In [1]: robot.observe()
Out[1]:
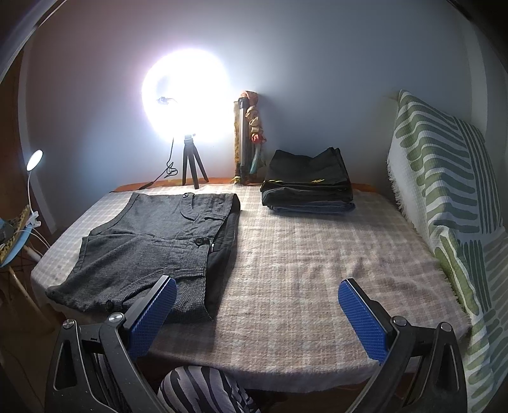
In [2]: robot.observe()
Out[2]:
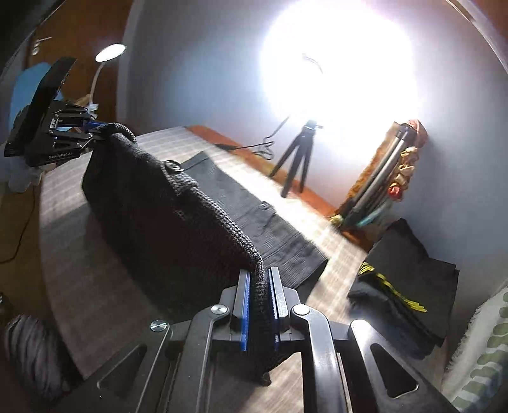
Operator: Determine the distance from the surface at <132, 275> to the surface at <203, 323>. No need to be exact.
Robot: ~0.22 m
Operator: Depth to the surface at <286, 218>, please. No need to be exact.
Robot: ~0.42 m
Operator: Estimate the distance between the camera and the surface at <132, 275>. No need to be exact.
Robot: ~0.22 m
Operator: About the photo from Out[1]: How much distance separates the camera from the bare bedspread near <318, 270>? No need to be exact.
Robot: ~0.34 m
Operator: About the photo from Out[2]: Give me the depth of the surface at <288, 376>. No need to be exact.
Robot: ~0.19 m
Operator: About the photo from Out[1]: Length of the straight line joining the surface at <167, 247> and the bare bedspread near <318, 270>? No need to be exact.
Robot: ~0.30 m
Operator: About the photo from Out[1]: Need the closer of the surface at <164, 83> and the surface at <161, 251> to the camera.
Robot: The surface at <161, 251>
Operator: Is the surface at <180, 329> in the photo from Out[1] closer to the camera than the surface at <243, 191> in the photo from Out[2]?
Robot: Yes
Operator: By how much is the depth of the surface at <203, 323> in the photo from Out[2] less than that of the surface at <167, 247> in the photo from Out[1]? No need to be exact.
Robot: 0.30 m
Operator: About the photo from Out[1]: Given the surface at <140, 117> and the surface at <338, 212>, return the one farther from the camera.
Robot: The surface at <140, 117>
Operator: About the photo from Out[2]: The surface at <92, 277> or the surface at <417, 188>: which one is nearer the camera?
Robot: The surface at <92, 277>
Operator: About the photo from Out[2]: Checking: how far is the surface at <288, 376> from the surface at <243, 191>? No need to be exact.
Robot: ~0.34 m
